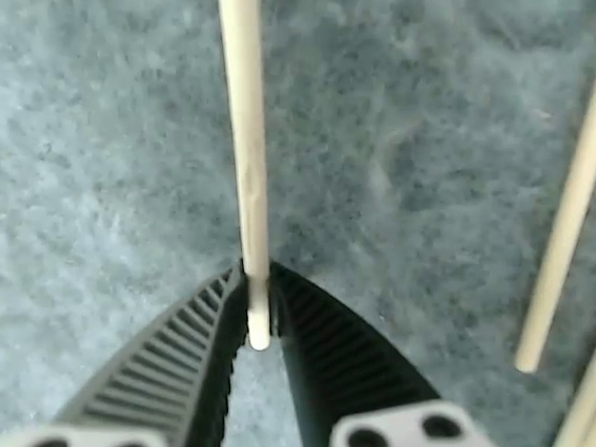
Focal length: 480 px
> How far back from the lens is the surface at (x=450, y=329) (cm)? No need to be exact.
13 centimeters.
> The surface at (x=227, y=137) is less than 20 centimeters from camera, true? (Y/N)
Y.
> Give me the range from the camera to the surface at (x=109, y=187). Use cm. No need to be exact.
11 centimeters.
